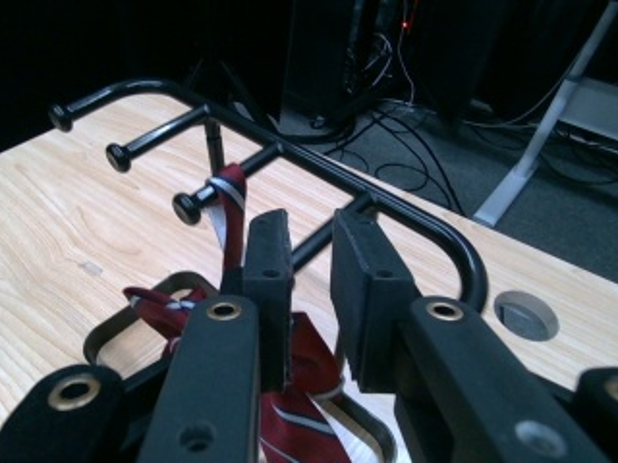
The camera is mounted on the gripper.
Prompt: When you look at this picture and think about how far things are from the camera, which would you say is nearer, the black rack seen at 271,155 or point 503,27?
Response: The black rack seen at 271,155 is in front.

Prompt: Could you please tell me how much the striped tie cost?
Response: I'm sorry, but the tie's price can't be told from this photo.

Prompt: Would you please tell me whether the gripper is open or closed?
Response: The gripper is partly open, with a gap between its fingers.

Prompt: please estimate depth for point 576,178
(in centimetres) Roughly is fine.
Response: It's 163 cm away.

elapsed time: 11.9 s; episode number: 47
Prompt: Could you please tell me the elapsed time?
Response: 11.9 s

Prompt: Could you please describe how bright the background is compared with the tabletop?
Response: Darker than the tabletop.

